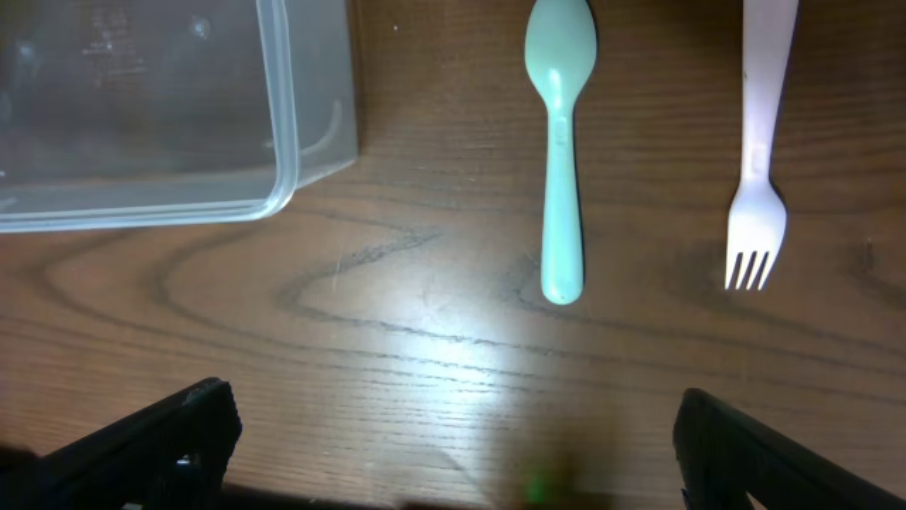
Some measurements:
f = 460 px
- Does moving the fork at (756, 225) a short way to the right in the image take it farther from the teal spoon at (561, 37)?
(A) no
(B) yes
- (B) yes
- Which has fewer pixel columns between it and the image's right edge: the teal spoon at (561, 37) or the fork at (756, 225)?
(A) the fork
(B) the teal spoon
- (A) the fork
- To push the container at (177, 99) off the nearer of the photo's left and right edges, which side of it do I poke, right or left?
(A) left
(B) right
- (B) right
